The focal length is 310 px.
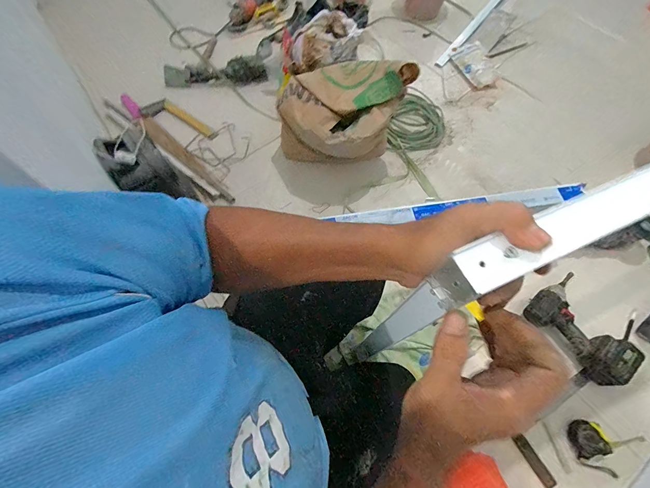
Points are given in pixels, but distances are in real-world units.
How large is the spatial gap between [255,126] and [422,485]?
1110 millimetres

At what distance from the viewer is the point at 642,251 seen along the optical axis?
0.93 meters

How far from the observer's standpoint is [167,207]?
0.961 feet

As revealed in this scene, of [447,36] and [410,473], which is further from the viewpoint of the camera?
[447,36]

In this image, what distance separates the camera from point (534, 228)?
0.708 ft

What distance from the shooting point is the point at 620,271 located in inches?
35.23

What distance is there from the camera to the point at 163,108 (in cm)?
122.1

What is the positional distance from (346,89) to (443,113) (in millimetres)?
476

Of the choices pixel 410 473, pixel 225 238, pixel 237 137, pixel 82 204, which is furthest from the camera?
pixel 237 137

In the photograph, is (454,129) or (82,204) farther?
(454,129)

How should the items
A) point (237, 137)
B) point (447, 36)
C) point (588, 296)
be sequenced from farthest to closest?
point (447, 36) > point (237, 137) > point (588, 296)

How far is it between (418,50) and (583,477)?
5.033ft

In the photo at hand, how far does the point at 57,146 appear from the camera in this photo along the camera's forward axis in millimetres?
667

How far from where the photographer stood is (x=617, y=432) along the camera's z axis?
720 millimetres

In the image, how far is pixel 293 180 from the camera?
114.3cm

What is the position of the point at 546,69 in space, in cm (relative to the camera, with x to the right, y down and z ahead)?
(93.8, -73.7, 131.3)

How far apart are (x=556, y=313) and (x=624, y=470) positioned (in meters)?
0.35

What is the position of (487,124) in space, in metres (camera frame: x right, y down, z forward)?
(0.617, -0.454, 1.178)

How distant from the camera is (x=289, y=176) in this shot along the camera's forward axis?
3.721 feet

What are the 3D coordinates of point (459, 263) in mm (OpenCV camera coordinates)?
(95, 14, 220)

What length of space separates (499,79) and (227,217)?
1.37 metres

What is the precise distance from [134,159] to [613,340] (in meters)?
1.23

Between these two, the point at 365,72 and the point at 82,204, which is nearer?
the point at 82,204
